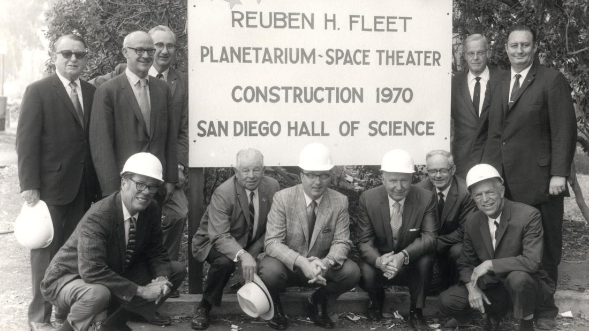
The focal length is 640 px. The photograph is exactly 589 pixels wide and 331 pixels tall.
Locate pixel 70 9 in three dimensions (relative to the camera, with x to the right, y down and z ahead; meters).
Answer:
(-2.70, -1.88, 7.67)

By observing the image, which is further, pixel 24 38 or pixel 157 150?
pixel 24 38

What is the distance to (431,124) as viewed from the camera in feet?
18.6

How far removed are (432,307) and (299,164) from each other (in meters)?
1.64

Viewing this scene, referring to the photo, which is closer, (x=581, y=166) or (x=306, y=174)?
(x=306, y=174)

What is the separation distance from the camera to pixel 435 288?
5.39 m

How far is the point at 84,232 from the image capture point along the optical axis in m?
4.21

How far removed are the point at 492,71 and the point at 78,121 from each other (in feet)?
11.6

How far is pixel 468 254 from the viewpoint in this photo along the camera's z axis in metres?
4.91

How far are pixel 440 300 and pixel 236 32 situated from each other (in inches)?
107

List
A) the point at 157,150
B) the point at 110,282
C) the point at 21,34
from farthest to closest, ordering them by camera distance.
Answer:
the point at 21,34, the point at 157,150, the point at 110,282

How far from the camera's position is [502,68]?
6641 mm

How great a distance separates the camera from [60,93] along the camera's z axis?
16.1ft

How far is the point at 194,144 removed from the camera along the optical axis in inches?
209

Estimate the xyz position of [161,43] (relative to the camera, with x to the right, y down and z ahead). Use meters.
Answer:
(-1.20, -1.11, 5.75)

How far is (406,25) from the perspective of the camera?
5.61m

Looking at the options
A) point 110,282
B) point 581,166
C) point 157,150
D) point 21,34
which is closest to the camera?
point 110,282

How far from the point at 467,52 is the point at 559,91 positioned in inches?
34.9

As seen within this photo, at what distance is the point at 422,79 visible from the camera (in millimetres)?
5648

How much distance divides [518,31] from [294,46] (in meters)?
1.85

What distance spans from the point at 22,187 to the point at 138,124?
0.97 m

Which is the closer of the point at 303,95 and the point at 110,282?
the point at 110,282

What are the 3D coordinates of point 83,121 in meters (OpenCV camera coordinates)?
(-1.67, -0.35, 5.02)
